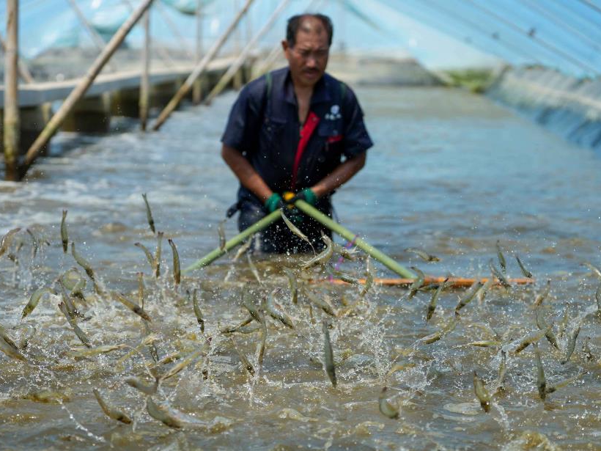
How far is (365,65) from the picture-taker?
1854 inches

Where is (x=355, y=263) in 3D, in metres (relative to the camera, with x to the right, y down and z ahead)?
(0.32, 0.22, 6.27)

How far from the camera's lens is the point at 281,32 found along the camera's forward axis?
4808cm

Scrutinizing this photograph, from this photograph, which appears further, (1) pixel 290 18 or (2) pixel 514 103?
(2) pixel 514 103

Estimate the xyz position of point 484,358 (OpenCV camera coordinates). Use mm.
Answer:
(755, 544, 4449)

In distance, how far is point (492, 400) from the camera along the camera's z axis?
12.6ft

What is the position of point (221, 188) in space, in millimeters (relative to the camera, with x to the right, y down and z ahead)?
(-743, -346, 10267)

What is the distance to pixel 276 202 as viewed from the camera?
18.9 feet

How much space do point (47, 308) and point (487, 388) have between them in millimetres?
2168

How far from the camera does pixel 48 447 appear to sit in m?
3.34

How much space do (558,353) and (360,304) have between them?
1.14 m

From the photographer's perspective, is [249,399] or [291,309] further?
[291,309]

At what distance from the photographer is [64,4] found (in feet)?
72.1

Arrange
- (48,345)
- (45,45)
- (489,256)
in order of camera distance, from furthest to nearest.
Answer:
(45,45) → (489,256) → (48,345)

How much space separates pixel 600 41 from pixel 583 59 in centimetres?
317

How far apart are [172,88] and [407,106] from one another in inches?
223

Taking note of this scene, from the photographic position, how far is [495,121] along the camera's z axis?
67.6ft

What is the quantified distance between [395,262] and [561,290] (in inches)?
36.2

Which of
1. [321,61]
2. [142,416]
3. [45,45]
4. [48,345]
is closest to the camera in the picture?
[142,416]

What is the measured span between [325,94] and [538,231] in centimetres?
273

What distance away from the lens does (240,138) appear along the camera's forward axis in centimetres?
596

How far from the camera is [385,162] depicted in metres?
12.8

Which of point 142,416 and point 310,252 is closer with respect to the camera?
point 142,416
